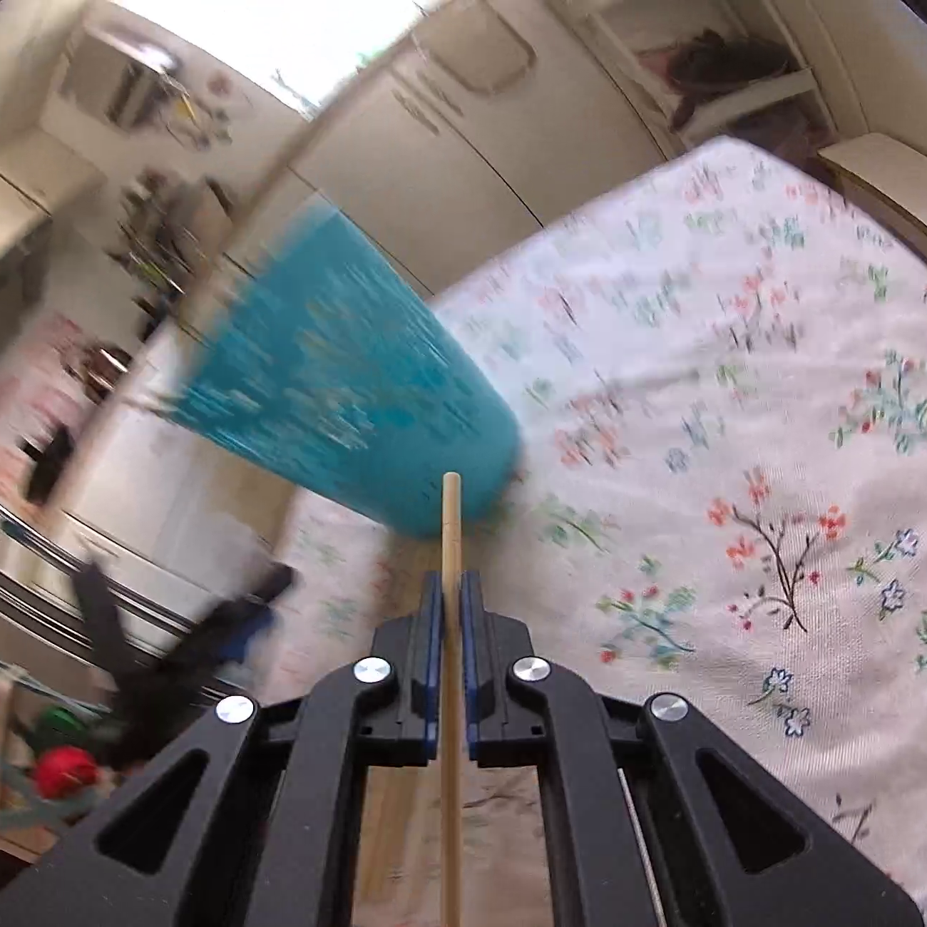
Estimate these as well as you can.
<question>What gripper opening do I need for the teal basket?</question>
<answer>Approximately 10.5 cm</answer>
